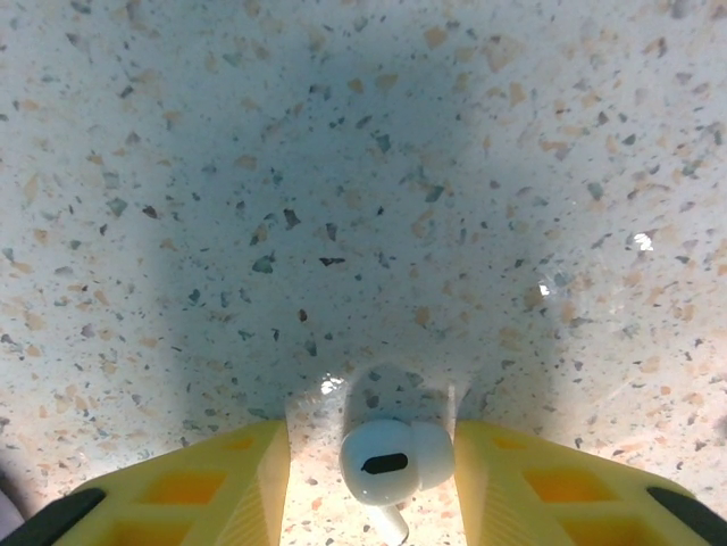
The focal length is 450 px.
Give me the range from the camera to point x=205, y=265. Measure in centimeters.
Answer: 7.9 centimeters
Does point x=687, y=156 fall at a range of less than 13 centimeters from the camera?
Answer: Yes
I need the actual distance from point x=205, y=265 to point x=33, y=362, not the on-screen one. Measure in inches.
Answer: 1.7 inches
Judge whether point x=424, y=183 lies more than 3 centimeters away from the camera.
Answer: Yes
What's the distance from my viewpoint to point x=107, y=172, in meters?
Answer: 0.073 meters
